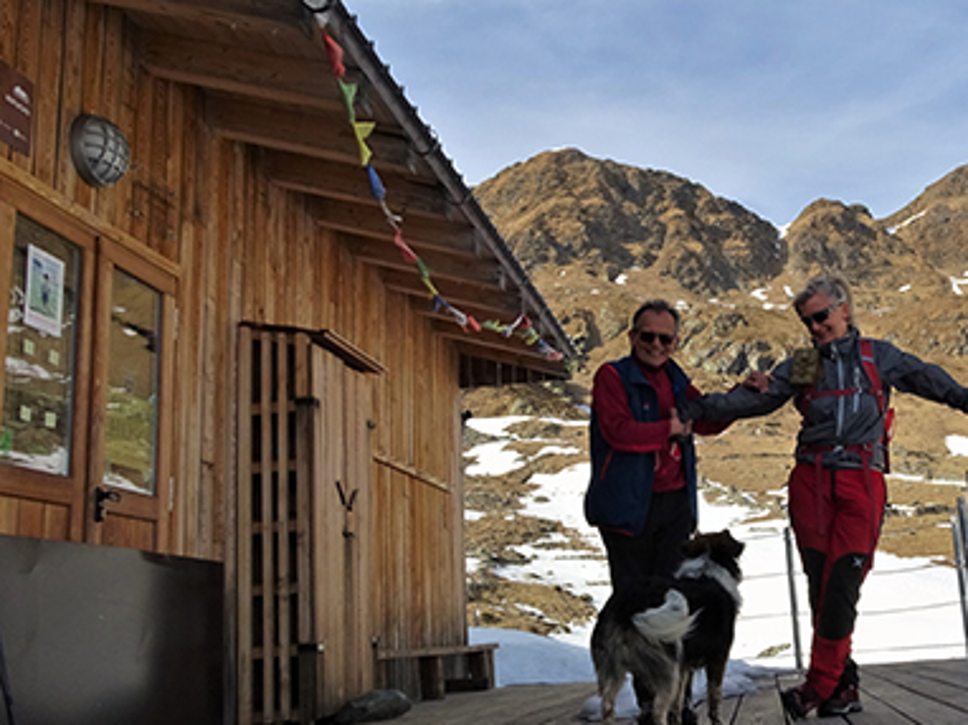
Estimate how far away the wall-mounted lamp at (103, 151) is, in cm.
446.9
